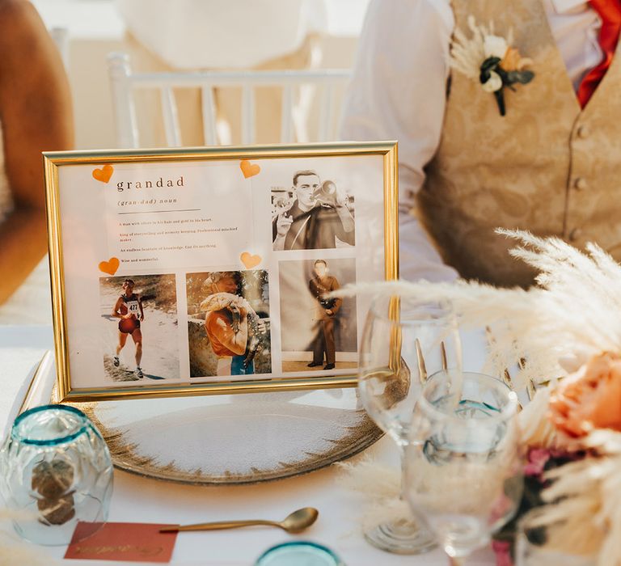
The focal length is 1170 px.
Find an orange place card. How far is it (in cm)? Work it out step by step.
Location: (121, 542)
Edges: (71, 542), (174, 543)
Apparent size = √((174 − 71)² + (543 − 542)²) = 103 px
Actual size ≈ 8.1 cm
Depth = focal length × actual size / apparent size = 1170 × 8.1 / 103 = 92.0 cm
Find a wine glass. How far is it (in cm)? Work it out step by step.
Location: (399, 384)
Edges: (394, 551), (407, 297)
Apparent size = √((407 − 394)² + (551 − 297)²) = 254 px
Actual size ≈ 20.5 cm
Depth = focal length × actual size / apparent size = 1170 × 20.5 / 254 = 94.4 cm
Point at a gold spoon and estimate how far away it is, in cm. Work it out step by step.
Location: (285, 523)
Edges: (159, 530), (316, 518)
Apparent size = √((316 − 159)² + (530 − 518)²) = 157 px
Actual size ≈ 12.7 cm
Depth = focal length × actual size / apparent size = 1170 × 12.7 / 157 = 94.6 cm
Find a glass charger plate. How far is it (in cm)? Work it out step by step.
Location: (234, 434)
Edges: (105, 439), (379, 432)
Apparent size = √((379 − 105)² + (439 − 432)²) = 274 px
Actual size ≈ 24.5 cm
Depth = focal length × actual size / apparent size = 1170 × 24.5 / 274 = 104.6 cm
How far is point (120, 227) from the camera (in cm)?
103.8
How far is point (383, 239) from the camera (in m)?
1.065
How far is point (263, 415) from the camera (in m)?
1.074
